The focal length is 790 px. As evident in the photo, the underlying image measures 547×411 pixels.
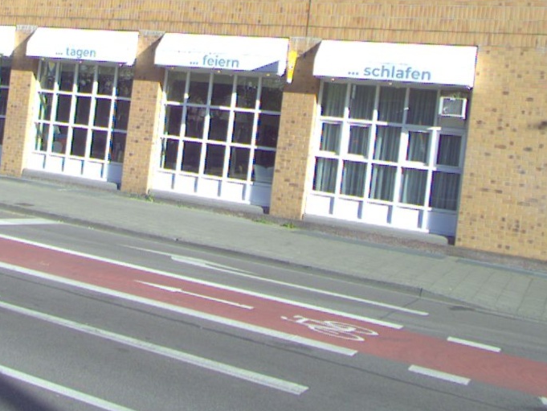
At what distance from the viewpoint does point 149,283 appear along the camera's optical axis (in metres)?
9.13

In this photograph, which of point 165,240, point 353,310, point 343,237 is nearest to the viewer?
point 353,310

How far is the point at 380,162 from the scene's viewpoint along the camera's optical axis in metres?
17.3

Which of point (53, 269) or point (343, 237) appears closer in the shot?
point (53, 269)

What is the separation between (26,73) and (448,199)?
10.9 meters

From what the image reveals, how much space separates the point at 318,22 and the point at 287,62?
107 cm

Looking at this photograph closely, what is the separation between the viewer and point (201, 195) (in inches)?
740

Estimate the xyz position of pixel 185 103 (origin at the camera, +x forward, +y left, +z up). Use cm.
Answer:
(2172, 244, 269)

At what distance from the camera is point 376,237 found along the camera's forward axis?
56.3 ft

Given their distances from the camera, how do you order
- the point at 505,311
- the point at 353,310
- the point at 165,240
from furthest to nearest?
the point at 165,240 > the point at 505,311 > the point at 353,310

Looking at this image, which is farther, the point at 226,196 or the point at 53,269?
the point at 226,196

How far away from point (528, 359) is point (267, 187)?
398 inches

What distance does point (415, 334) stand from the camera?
8.91 meters

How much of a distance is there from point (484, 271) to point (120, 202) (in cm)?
763

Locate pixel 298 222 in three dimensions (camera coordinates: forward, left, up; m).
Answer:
(17.71, -0.48, -0.34)

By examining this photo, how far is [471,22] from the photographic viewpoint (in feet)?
54.1

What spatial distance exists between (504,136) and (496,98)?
2.31 feet

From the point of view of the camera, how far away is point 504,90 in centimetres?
1632

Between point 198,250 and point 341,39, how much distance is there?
20.9ft

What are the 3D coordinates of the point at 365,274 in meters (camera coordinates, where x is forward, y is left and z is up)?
(12.78, -1.35, -1.00)

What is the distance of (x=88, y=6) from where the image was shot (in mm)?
19505

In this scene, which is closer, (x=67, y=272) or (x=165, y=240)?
(x=67, y=272)

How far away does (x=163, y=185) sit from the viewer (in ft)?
62.8
